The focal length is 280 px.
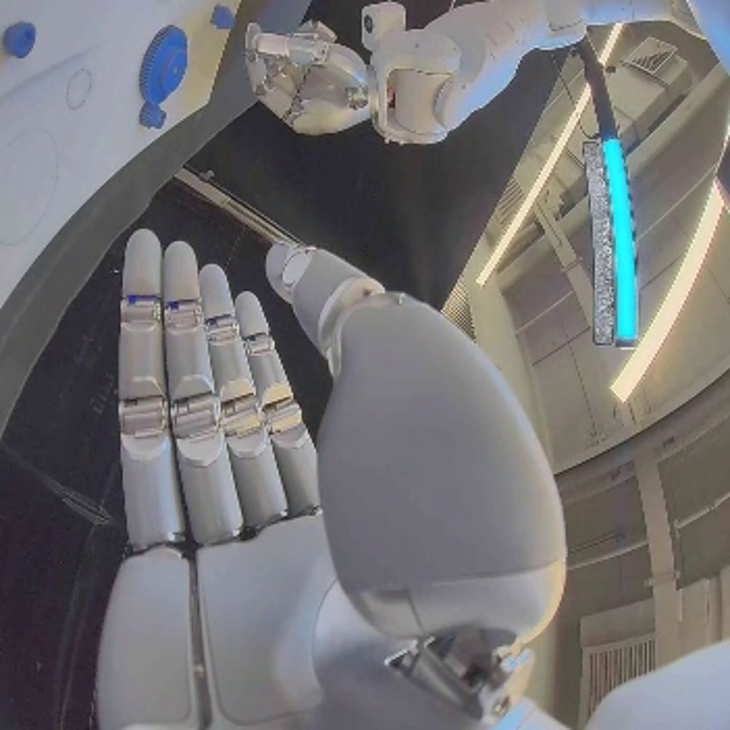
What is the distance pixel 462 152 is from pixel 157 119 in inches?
49.70

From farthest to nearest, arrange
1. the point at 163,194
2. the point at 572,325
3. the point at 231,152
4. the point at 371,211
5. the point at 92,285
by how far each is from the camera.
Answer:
the point at 572,325, the point at 371,211, the point at 231,152, the point at 163,194, the point at 92,285

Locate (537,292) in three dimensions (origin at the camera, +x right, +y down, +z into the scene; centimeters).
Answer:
(183.0, -58.9, 262.8)

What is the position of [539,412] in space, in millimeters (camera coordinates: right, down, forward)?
(1691, 383, 2433)

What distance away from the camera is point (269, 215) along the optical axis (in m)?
1.04

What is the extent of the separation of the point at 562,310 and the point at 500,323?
0.73 metres

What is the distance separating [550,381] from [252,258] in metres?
2.74

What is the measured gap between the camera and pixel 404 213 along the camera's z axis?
1.20 meters

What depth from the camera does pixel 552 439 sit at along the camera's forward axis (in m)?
2.29

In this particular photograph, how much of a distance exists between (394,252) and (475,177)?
499mm

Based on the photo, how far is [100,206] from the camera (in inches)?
7.00

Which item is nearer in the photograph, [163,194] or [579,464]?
[163,194]

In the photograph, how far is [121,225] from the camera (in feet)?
0.77

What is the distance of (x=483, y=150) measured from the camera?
1103 mm

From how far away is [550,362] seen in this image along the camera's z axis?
8.174 feet

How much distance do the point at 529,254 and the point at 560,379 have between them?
112.0cm

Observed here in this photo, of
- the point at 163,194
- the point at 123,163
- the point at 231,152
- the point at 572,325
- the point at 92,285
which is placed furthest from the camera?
the point at 572,325

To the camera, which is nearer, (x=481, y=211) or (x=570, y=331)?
(x=481, y=211)

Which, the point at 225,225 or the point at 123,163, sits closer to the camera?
the point at 123,163

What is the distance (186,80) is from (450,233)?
4.255 feet

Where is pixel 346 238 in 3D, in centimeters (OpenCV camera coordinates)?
(-8.0, -45.2, 119.7)

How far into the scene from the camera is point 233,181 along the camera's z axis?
919 mm

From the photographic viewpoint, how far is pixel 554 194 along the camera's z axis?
254.2cm
